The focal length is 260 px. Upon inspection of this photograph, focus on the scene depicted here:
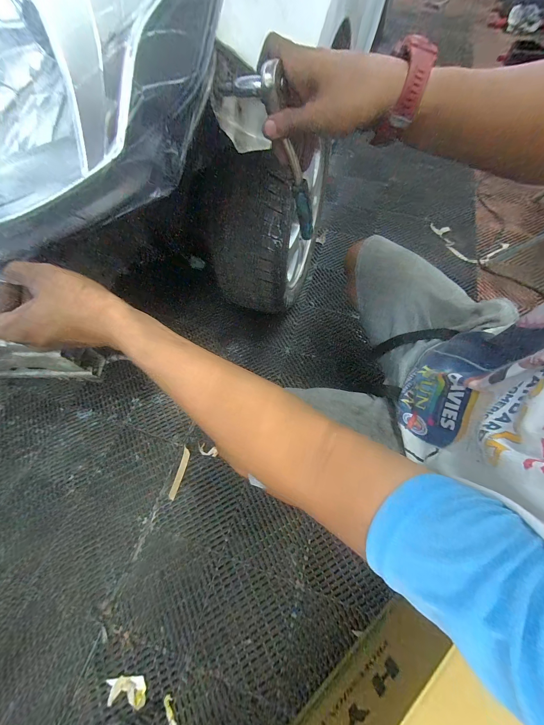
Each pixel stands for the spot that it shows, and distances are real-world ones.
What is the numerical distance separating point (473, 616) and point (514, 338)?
0.308 m

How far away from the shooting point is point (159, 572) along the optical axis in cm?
62.7

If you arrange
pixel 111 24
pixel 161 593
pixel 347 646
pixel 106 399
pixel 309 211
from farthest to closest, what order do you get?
1. pixel 106 399
2. pixel 161 593
3. pixel 347 646
4. pixel 309 211
5. pixel 111 24

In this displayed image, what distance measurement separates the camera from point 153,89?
0.741 feet

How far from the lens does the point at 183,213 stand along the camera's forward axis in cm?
52.9

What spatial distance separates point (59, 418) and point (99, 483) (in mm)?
256

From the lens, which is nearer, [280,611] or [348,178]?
[280,611]

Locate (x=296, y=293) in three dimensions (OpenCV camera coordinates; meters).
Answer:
(0.090, -0.251, 0.942)

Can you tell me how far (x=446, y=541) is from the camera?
157 millimetres

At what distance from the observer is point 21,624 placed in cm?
59.4

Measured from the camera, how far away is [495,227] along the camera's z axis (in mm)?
1057

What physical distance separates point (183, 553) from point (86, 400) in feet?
1.767

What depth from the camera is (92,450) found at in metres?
0.751

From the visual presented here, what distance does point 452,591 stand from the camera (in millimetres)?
149

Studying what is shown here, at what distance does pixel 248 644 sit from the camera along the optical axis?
22.06 inches

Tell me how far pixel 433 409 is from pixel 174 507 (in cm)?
66.5

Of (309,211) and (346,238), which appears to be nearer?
(309,211)

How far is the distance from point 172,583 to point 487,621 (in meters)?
0.709

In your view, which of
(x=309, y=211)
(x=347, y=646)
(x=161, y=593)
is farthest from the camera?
(x=161, y=593)

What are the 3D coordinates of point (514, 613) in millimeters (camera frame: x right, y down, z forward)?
(125, 129, 133)

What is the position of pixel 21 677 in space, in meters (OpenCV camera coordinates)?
(-0.539, 0.677, 0.556)

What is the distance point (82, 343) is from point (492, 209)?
1488 millimetres

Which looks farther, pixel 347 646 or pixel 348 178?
pixel 348 178
